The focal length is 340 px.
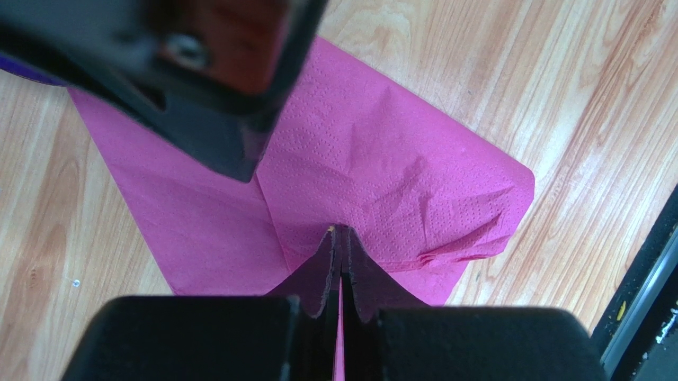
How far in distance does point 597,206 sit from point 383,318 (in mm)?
186

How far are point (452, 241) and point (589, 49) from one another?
107 millimetres

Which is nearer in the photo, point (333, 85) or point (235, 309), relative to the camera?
point (235, 309)

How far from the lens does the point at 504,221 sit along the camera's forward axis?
16.3cm

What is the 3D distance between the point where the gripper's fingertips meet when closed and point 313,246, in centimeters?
1.5

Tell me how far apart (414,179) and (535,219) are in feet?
0.225

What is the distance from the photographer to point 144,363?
2.9cm

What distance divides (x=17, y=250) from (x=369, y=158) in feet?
0.483

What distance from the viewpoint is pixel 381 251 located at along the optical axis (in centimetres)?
15.8

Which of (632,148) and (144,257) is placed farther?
(632,148)

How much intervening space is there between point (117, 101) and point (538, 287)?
19.4cm

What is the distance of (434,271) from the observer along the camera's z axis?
0.540 ft

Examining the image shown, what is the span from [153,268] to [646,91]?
241 millimetres

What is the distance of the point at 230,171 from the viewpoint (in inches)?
3.87

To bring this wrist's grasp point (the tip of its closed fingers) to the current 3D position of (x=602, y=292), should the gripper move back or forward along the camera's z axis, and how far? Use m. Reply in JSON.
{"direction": "forward", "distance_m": 0.034}

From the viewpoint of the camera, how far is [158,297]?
3.4 centimetres

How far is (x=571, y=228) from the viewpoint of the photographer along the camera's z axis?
0.564 ft

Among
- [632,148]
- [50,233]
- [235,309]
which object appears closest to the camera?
[235,309]

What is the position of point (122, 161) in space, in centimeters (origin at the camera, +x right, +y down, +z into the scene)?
(-8.8, -1.3, 13.5)

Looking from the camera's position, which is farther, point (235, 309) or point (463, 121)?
point (463, 121)

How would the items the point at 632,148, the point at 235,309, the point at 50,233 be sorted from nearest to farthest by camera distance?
the point at 235,309 < the point at 50,233 < the point at 632,148

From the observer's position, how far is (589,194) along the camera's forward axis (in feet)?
0.556

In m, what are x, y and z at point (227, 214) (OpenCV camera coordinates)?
(-0.050, 0.009, 0.146)

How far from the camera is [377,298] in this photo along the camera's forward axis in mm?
77

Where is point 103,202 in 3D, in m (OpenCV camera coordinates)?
(-0.097, 0.004, 0.138)

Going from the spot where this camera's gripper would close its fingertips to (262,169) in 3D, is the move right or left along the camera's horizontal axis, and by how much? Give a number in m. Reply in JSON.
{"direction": "left", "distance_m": 0.033}

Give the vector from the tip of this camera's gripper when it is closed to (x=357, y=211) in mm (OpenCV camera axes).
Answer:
(7, -11, 4)
